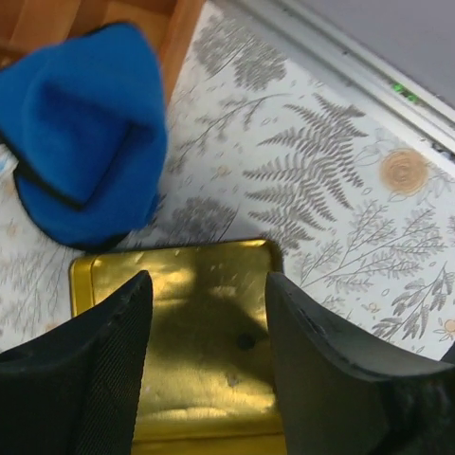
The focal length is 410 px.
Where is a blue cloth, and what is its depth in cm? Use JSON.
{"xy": [73, 103], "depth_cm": 28.4}
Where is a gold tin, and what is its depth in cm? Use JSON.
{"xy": [207, 403], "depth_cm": 36.2}
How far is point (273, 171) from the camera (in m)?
0.371
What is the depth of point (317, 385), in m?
0.078
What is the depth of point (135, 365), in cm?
11.5
